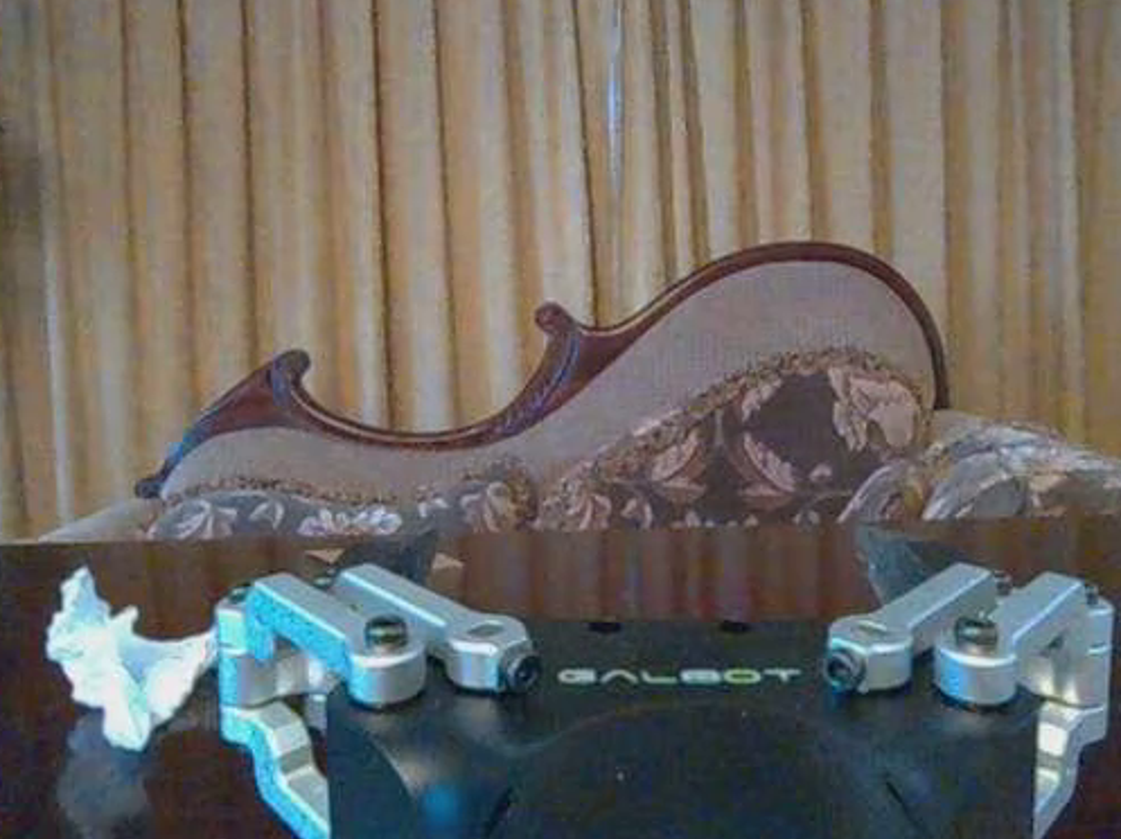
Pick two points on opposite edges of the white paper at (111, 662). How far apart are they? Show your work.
Actual size ≈ 6.6 cm
Edges: (49, 632), (185, 697)
Size in pixels = √((185 − 49)² + (697 − 632)²) = 151 px
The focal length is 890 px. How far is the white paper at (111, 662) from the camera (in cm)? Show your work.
Depth = focal length × actual size ÷ size in pixels = 890 × 6.6 ÷ 151 = 38.9 cm
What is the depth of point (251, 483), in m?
1.634
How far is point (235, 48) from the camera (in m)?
2.342
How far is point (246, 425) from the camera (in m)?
1.834
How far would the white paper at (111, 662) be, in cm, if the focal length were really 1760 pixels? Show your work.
Depth = focal length × actual size ÷ size in pixels = 1760 × 6.6 ÷ 151 = 76.9 cm
